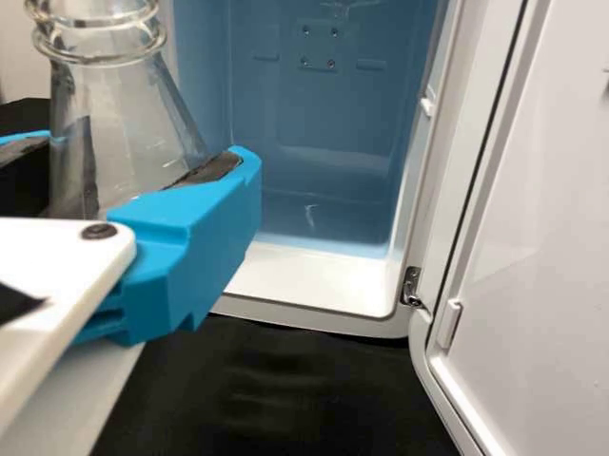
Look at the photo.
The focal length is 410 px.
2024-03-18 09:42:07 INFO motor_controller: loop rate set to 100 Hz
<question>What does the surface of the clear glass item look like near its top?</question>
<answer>It has raised rings running around it.</answer>
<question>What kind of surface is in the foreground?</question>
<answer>It is a plain black surface that looks like dark cloth.</answer>
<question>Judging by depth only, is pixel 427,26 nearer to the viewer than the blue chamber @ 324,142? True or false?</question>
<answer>True.</answer>
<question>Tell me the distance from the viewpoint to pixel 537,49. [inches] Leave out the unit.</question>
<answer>7.5</answer>
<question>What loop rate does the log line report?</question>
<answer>The log line reports a loop rate of 100 Hz.</answer>
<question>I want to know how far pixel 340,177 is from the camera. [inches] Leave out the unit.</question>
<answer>19.5</answer>
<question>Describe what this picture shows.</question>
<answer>A blue gripper holds a clear glass flask in front of an open, empty cabinet with a blue interior and a white door.</answer>
